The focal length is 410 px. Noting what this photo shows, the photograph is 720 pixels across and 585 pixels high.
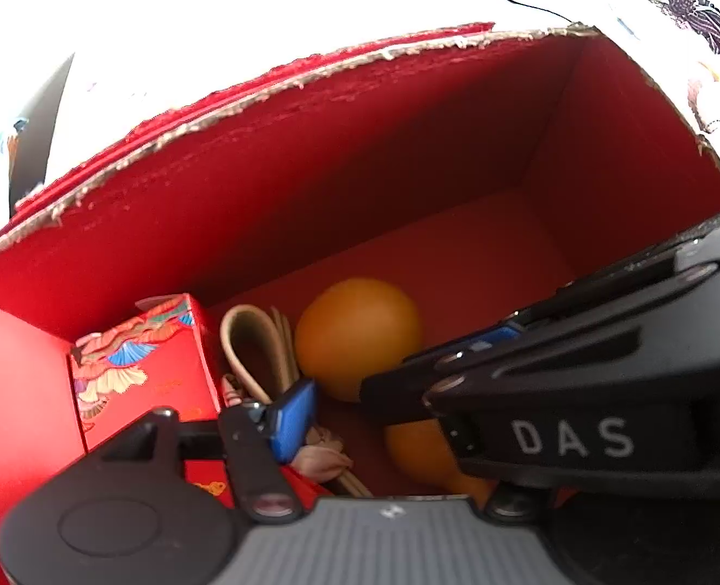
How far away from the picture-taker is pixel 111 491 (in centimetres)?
5.8

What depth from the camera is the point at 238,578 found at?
4.5 cm

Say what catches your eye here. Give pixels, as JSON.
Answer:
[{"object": "beige looped strap", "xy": [244, 334]}, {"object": "small red patterned carton", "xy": [138, 371]}, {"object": "orange gourd", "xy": [356, 328]}, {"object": "deep red cardboard box", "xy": [328, 72]}]

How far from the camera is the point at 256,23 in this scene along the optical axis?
359 mm

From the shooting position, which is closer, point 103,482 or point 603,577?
point 603,577

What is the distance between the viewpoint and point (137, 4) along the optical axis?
379 mm

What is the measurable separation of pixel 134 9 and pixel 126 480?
1.919ft

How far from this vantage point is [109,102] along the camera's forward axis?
0.322 meters

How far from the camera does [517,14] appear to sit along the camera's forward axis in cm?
35.7

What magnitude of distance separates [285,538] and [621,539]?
0.172ft

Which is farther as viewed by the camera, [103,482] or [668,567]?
[103,482]

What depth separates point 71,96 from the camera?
0.335 metres

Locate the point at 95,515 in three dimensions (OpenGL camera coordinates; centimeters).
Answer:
(-4.6, -3.8, -5.1)

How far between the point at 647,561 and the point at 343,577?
0.045 meters

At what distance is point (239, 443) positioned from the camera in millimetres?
84

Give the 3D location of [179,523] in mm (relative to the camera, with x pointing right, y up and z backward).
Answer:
(-30, -37, -54)
